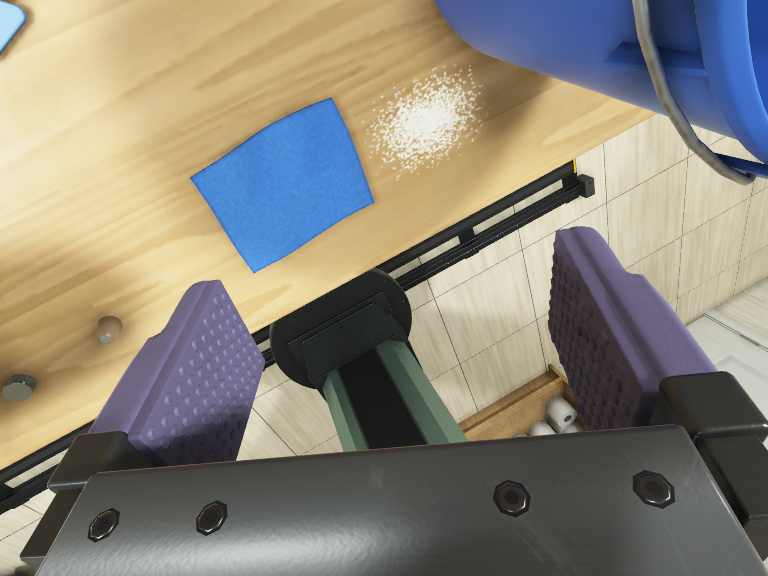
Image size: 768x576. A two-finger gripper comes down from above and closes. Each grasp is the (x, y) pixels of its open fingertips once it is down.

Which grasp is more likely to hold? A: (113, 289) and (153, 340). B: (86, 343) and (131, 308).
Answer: B

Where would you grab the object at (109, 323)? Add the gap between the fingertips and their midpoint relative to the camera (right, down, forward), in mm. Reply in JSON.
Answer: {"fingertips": [[82, 321], [134, 330]], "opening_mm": 38, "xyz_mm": [-236, 33, 365]}

